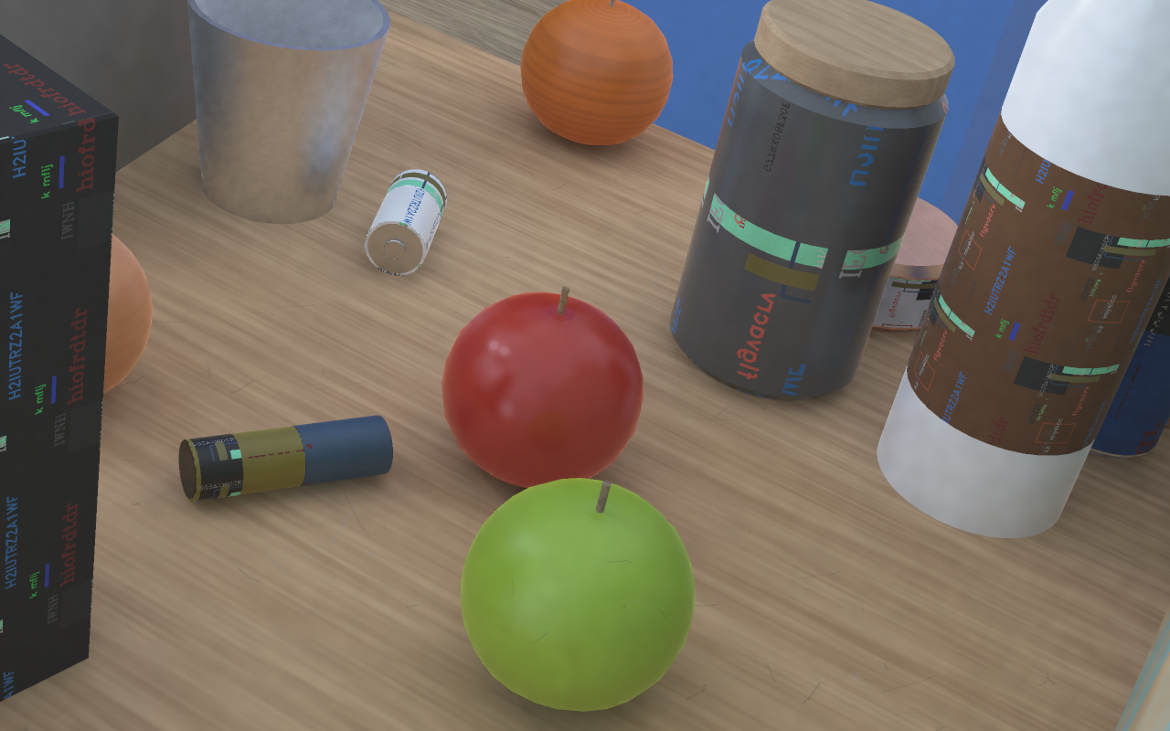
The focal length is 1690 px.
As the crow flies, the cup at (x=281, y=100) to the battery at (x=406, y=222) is 71 millimeters.
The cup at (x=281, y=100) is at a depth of 687 millimeters.
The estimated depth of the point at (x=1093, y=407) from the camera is 619 millimeters.
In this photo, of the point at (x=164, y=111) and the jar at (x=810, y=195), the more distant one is the point at (x=164, y=111).
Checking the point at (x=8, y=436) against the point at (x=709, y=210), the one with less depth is the point at (x=8, y=436).
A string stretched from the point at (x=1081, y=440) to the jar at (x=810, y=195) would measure 136 millimeters.
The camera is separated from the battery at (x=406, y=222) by 701 millimeters.
